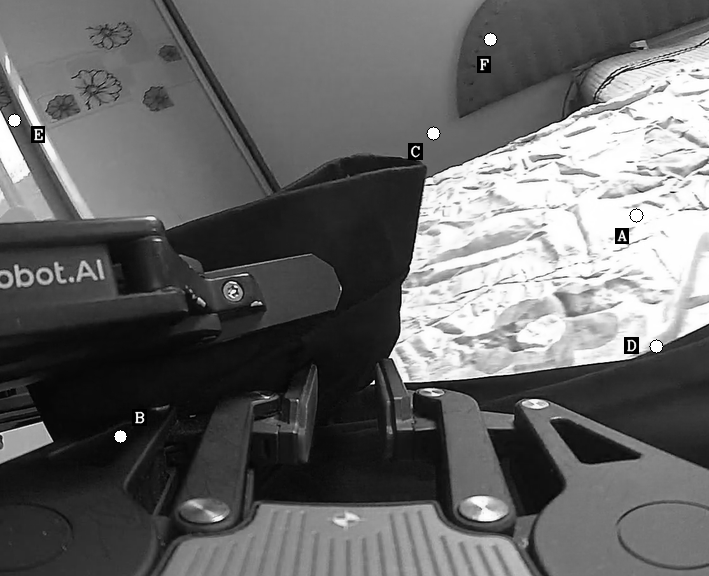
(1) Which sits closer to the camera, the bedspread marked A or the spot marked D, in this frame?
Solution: That would be the spot marked D.
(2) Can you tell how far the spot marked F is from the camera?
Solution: It's about 123.8 cm away.
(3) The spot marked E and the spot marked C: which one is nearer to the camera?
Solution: The closer one is the spot marked E.
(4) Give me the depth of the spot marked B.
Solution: I'd say 7.5 cm.
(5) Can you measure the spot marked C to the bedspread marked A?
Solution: Roughly 122.8 cm.
